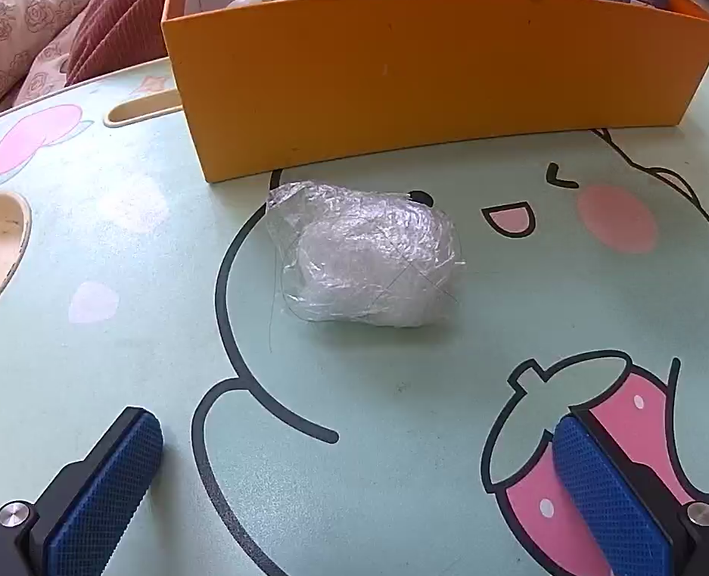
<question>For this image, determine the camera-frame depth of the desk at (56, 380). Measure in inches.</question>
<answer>about 4.5in</answer>
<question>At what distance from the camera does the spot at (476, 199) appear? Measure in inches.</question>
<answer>about 6.3in</answer>
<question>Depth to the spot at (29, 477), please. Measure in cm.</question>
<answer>about 9.8cm</answer>
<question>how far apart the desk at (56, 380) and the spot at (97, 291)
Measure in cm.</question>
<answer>about 3.2cm</answer>
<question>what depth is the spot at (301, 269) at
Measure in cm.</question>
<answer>about 11.8cm</answer>
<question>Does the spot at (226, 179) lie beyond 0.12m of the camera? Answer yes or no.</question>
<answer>yes</answer>
